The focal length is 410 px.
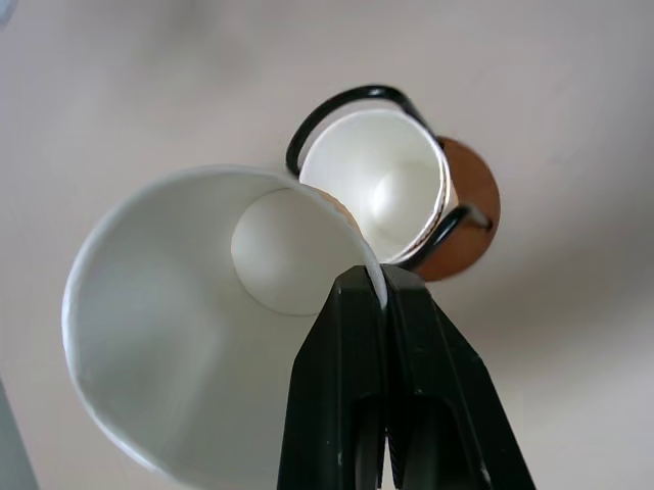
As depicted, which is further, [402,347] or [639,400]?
[639,400]

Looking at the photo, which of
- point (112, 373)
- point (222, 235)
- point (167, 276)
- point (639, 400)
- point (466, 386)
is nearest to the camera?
point (466, 386)

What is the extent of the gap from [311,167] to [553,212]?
0.162m

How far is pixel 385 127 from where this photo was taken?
0.219 meters

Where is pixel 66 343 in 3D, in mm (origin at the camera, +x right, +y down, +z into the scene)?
(-52, 19, 79)

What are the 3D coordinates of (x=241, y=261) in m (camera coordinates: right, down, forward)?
(-0.032, 0.005, 0.149)

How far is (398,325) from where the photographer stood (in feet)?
0.225

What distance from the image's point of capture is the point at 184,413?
3.86 inches

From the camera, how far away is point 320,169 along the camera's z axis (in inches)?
9.28

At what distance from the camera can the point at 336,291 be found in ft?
0.250

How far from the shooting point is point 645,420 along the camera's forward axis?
9.05 inches

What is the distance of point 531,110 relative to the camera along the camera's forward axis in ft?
0.866

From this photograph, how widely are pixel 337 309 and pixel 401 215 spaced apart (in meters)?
0.204

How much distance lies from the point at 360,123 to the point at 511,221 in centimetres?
12.9

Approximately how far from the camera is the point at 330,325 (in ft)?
0.228

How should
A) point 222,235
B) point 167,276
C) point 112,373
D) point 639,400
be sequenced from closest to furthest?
1. point 112,373
2. point 167,276
3. point 222,235
4. point 639,400

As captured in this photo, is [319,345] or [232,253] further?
[232,253]

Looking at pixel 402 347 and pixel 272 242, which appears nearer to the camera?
pixel 402 347

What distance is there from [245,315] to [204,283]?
21 millimetres

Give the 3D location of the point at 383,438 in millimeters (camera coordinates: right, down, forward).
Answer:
(9, 31, 65)

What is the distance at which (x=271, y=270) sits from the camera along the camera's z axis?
148mm

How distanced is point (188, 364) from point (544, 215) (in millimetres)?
242
